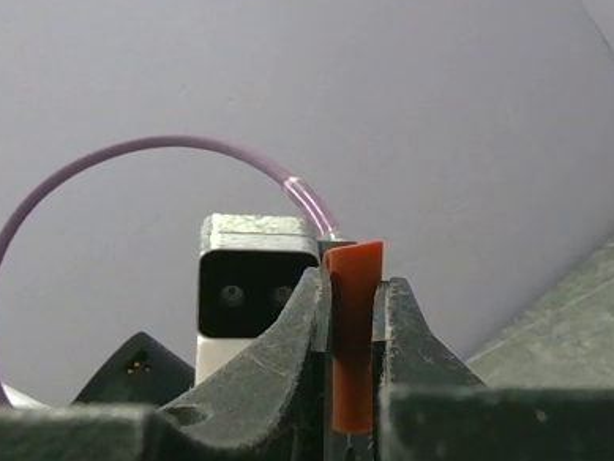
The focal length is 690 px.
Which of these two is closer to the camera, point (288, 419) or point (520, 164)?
point (288, 419)

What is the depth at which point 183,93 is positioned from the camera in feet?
2.488

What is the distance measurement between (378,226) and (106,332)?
32.3 centimetres

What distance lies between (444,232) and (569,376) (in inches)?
9.22

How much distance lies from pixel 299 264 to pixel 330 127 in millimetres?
559

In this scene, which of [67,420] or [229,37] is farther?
[229,37]

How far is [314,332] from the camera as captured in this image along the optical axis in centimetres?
11.0

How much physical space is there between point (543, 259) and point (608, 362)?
22.6 cm

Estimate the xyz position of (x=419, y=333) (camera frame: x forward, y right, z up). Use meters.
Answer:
(0.105, 0.018, -0.016)

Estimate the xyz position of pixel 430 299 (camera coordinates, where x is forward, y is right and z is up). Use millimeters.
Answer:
(834, 153, -84)

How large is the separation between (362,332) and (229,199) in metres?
0.682

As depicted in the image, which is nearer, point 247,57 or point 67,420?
point 67,420

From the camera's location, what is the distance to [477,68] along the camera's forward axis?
80.6cm

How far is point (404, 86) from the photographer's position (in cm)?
79.5

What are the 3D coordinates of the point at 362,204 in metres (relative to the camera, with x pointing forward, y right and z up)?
(0.805, 0.067, 0.031)

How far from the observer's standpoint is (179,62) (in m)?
0.753

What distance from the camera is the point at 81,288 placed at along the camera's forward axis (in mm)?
769

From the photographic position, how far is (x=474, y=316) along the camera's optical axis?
2.776 feet

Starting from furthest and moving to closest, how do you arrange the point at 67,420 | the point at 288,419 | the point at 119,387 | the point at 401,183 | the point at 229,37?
1. the point at 401,183
2. the point at 229,37
3. the point at 119,387
4. the point at 288,419
5. the point at 67,420

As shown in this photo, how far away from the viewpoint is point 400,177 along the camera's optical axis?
808 millimetres

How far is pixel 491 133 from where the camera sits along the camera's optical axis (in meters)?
0.820

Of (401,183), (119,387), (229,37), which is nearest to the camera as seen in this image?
(119,387)

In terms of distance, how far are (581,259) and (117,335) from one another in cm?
57.3
